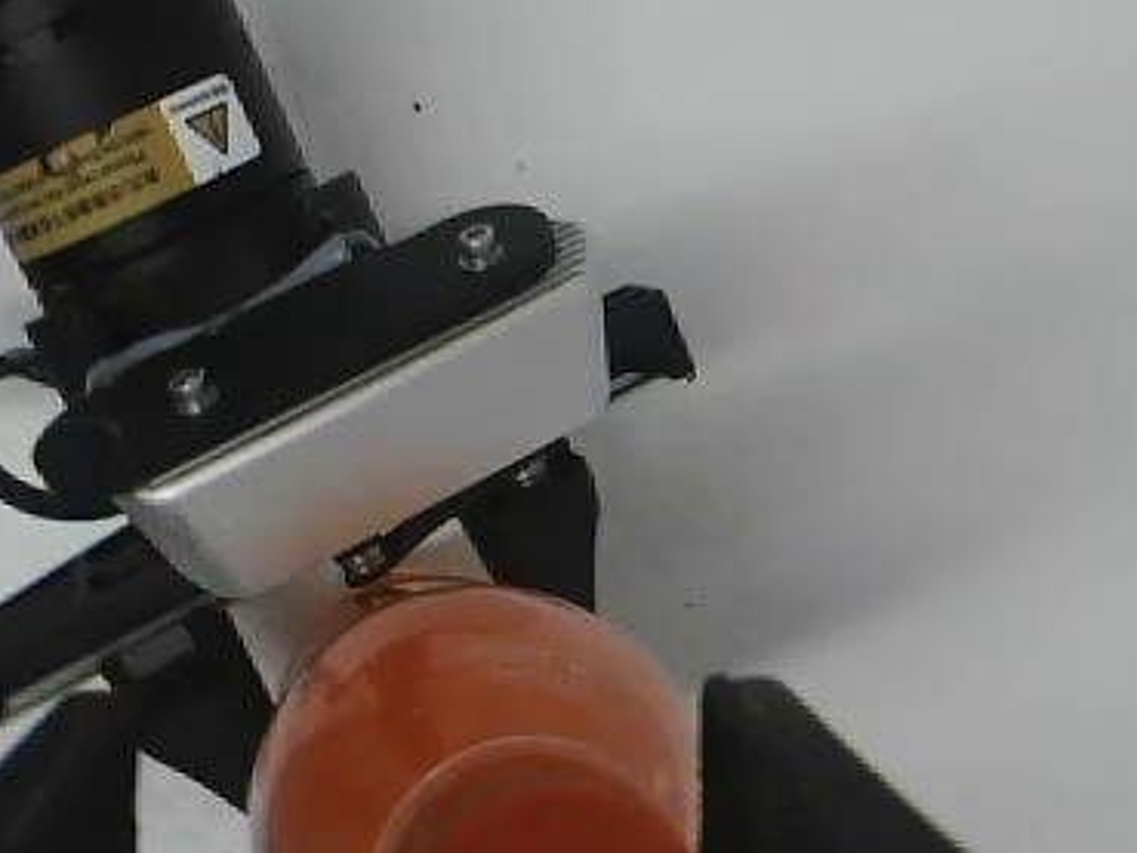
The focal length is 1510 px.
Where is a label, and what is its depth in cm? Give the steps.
Location: (195, 137)
Edges: (2, 226), (245, 112)
Span in the image = sqrt((245 - 2)^2 + (226 - 112)^2) = 268 px
Real span ≈ 4.6 cm
Distance = focal length * real span / span in the image = 1510 * 4.6 / 268 = 25.9 cm
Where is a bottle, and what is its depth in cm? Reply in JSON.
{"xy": [476, 780], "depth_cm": 13.2}
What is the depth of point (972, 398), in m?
0.374
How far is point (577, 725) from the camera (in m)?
0.153
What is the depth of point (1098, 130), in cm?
38.0
